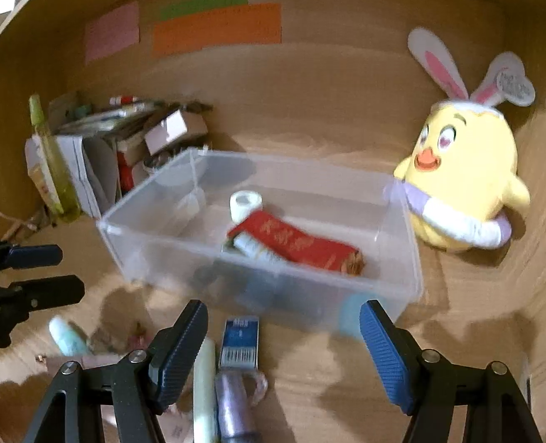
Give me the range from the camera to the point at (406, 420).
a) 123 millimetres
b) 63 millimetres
a
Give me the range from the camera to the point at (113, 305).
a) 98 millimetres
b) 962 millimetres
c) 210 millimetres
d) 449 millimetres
c
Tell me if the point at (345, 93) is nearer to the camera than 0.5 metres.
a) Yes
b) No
a
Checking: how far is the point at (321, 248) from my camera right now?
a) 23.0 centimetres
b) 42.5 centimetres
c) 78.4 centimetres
a
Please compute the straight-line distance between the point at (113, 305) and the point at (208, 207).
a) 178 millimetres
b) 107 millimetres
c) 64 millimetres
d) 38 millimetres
a
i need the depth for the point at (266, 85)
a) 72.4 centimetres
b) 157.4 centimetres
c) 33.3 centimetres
c
